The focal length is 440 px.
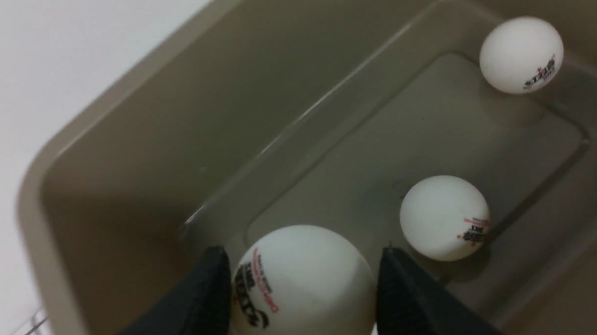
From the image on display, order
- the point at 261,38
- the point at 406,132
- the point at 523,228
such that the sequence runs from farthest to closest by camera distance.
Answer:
the point at 406,132 > the point at 261,38 > the point at 523,228

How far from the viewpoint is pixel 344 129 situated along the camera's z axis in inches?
11.44

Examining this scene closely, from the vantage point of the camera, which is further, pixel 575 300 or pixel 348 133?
pixel 348 133

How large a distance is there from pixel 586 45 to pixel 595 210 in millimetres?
87

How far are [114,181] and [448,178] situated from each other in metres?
0.175

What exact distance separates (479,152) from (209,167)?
0.530 feet

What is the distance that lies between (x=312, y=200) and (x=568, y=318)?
0.143m

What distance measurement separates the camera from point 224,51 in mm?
239

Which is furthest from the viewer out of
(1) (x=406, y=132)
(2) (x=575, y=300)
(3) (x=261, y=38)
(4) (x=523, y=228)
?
(1) (x=406, y=132)

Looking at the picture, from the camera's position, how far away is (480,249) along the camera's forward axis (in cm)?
22.9

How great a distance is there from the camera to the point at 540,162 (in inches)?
9.46

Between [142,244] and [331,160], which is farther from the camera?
[331,160]

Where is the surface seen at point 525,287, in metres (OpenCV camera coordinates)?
(0.109, 0.057, 0.214)

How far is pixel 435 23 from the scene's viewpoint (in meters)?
0.305

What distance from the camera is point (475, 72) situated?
0.918ft

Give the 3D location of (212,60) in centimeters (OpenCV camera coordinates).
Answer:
(-4.6, -5.7, 23.7)

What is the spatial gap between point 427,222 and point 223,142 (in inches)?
5.25

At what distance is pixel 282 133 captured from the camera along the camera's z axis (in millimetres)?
301

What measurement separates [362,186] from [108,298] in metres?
0.149

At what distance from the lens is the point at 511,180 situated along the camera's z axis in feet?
0.789

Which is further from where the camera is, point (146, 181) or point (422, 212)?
point (146, 181)

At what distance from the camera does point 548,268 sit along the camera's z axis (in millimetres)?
215

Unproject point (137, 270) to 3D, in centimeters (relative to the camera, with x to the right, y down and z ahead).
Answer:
(-8.5, 5.5, 23.6)
